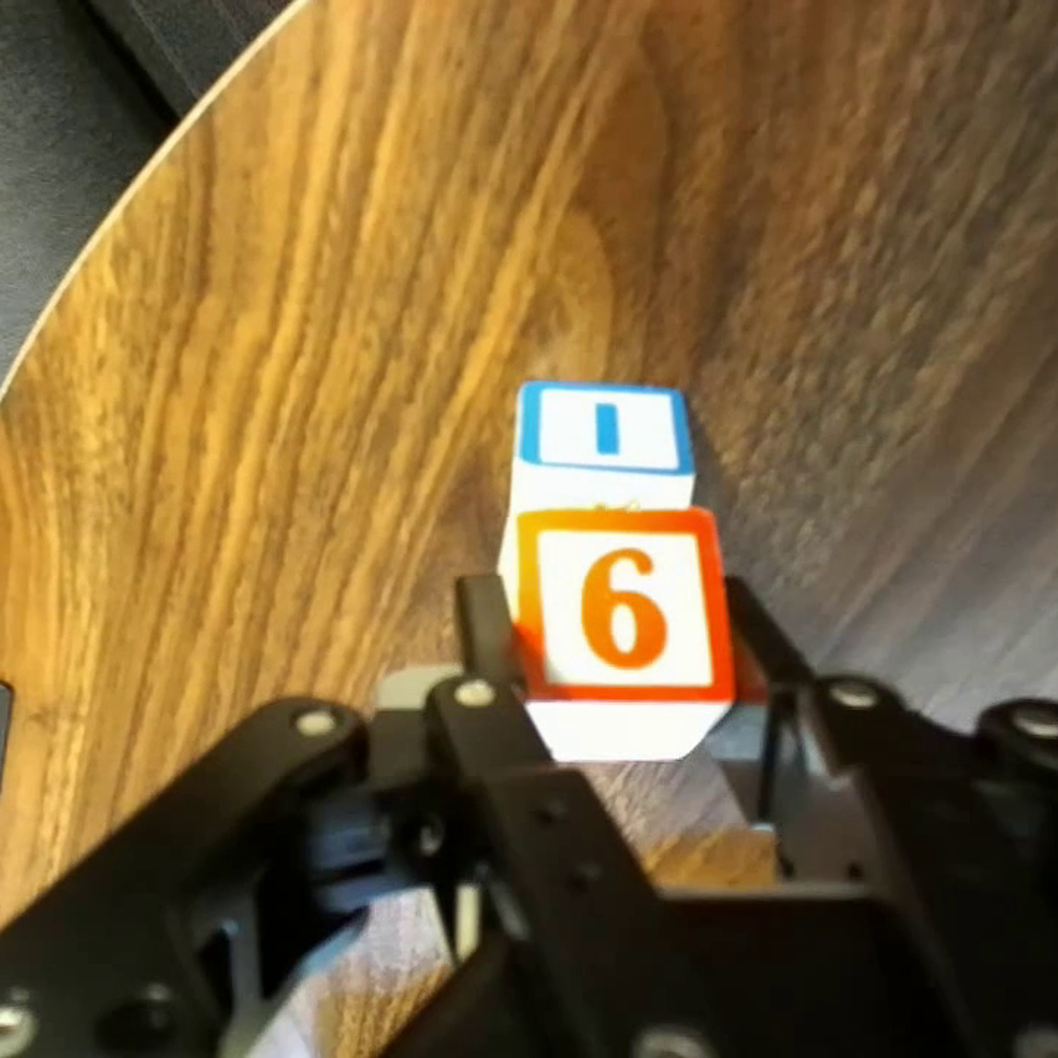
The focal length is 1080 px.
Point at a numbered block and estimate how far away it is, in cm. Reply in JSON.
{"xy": [625, 637], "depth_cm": 15.0}
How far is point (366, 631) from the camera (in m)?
0.243
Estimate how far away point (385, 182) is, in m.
0.182
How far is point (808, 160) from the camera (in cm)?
16.9
